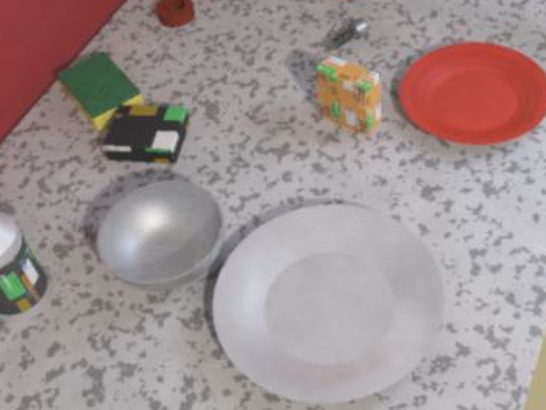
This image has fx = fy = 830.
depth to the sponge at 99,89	105.5 centimetres
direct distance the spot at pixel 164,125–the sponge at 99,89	11.9 centimetres
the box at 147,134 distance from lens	99.1 centimetres
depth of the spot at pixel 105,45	115.7 centimetres
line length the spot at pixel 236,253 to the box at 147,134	21.5 centimetres
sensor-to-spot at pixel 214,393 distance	79.6 centimetres
